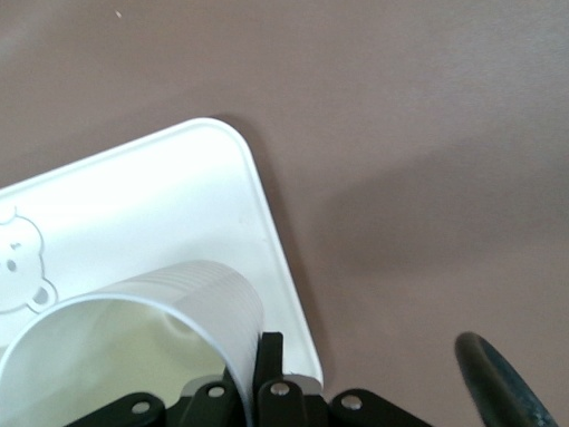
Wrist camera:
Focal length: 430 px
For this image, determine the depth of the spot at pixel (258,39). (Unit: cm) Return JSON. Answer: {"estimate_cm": 28.3}
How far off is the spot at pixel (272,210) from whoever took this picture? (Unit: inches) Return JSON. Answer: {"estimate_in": 11.8}
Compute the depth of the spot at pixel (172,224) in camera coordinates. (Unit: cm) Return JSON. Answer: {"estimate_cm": 31.4}
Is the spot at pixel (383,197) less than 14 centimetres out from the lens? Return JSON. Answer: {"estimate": false}
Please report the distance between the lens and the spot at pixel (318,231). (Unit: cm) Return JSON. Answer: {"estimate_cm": 29.8}
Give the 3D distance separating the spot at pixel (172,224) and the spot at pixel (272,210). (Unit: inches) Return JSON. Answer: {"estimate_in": 3.0}
